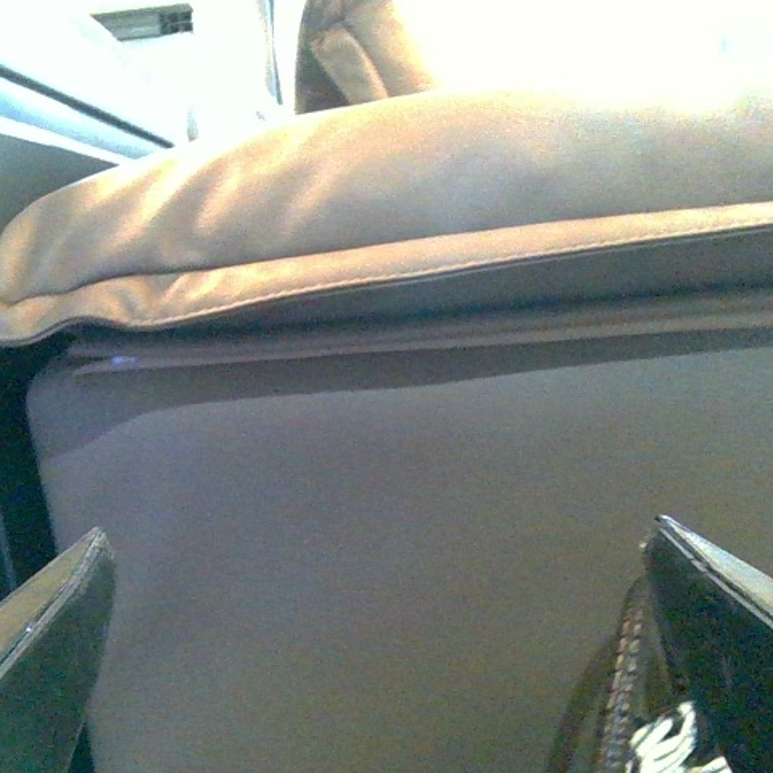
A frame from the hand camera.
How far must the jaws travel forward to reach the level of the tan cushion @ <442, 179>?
19.2cm
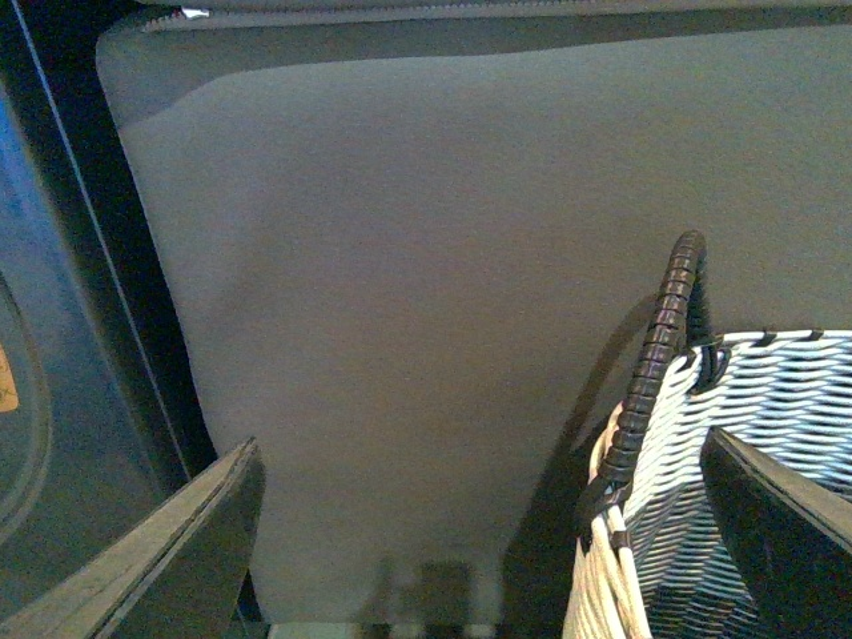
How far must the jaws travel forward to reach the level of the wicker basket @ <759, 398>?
18.2cm
